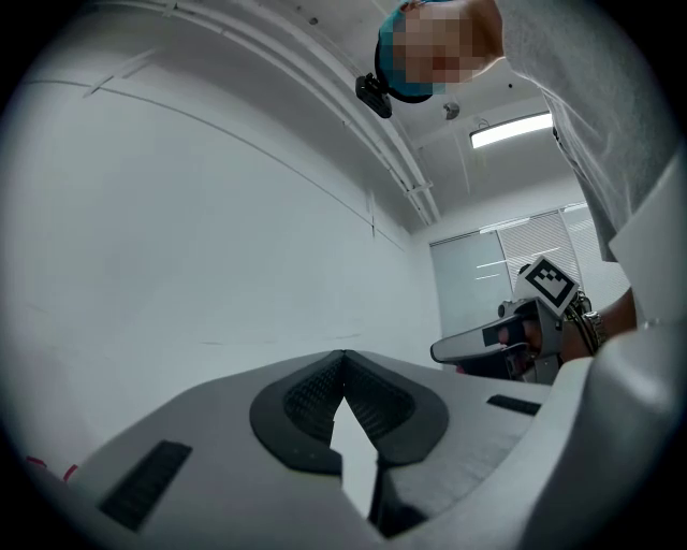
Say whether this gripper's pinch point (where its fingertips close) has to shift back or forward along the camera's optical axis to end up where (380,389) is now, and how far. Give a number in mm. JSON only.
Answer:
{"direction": "back", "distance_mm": 36}

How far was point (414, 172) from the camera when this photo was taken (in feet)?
4.816

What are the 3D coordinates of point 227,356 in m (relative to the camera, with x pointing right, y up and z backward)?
(-0.451, -0.326, -0.516)

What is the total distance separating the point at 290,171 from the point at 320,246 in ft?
1.711

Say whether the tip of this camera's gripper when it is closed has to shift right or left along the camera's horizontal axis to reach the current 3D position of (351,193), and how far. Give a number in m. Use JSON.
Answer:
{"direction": "right", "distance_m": 0.075}

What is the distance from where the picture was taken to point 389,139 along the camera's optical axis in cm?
118.5

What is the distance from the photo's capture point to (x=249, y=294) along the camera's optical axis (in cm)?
63.6

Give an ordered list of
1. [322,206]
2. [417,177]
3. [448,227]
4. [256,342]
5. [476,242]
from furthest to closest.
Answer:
[448,227], [476,242], [417,177], [322,206], [256,342]

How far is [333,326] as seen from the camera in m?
0.961

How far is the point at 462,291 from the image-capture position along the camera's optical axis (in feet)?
6.300

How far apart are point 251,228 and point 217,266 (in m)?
0.239

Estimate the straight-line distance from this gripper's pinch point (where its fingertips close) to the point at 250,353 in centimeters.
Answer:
68.3

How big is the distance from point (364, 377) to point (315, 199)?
111.3 cm

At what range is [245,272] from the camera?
2.092 feet

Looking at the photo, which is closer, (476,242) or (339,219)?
(339,219)

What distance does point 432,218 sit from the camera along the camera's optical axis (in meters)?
2.260

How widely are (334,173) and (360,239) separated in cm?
60.5

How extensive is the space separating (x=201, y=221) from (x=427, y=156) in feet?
9.129

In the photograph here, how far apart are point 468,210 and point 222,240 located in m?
2.867

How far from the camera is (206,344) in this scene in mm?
471

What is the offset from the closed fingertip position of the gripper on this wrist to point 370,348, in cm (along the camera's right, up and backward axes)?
(21.7, -54.5, -109.3)

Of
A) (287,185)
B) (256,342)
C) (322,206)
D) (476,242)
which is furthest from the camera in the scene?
(476,242)

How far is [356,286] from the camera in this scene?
1204 mm

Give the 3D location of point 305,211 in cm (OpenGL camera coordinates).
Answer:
(-22.7, 38.0, -94.6)

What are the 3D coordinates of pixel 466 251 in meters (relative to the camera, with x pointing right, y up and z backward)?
(1.742, 0.297, -1.948)

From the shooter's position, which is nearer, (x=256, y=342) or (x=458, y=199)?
(x=256, y=342)
